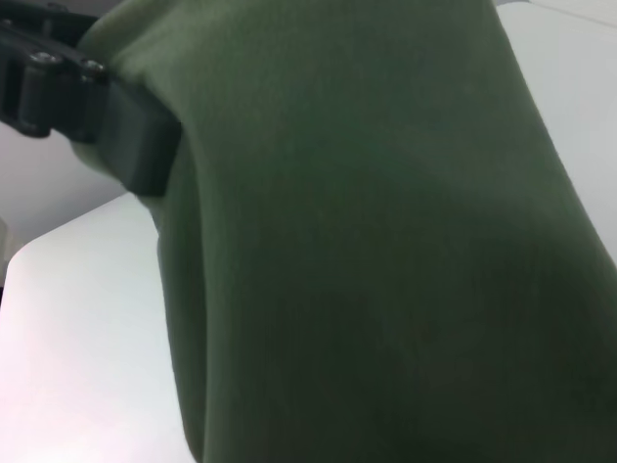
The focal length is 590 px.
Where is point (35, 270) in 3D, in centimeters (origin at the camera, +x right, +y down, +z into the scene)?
(-26.6, 3.8, 58.6)

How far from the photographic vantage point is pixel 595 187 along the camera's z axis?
38.7cm

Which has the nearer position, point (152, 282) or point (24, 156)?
point (152, 282)

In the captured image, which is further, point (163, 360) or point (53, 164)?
point (53, 164)

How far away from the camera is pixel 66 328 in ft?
1.604

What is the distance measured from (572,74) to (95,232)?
46.8 centimetres

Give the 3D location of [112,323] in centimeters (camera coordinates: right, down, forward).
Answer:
(-15.4, 7.2, 47.0)

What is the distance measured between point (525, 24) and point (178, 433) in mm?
511

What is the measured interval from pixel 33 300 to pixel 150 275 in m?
0.124

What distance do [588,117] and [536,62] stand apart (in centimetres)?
11.6

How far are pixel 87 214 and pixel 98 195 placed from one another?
30 mm

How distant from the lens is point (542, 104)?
48.7 cm

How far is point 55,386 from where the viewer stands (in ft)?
1.428

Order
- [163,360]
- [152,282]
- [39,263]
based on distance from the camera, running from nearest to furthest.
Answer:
[163,360] < [152,282] < [39,263]

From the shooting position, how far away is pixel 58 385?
435 millimetres

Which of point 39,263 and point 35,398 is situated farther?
point 39,263

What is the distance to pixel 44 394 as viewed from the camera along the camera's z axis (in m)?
0.433

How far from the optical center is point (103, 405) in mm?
400

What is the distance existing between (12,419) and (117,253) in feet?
0.575

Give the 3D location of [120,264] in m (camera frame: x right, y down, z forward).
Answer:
(-0.169, 0.030, 0.537)

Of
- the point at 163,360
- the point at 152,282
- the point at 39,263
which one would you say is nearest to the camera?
the point at 163,360

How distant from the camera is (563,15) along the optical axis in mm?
593

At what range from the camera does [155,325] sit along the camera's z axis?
44.7 centimetres
